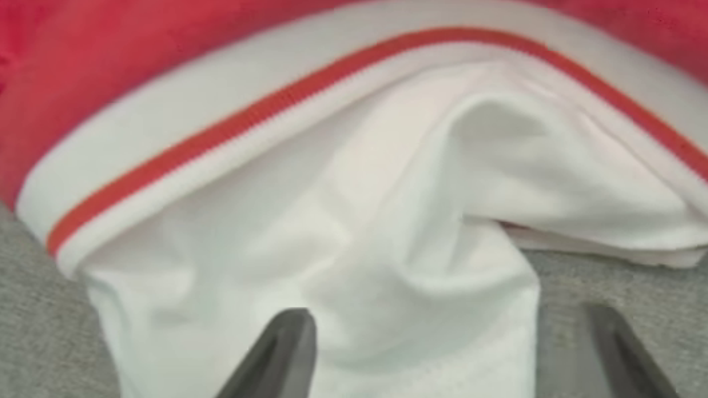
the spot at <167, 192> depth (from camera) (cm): 11
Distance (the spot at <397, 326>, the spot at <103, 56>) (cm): 7
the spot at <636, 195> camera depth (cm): 11
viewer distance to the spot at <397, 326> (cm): 11
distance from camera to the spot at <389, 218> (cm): 11
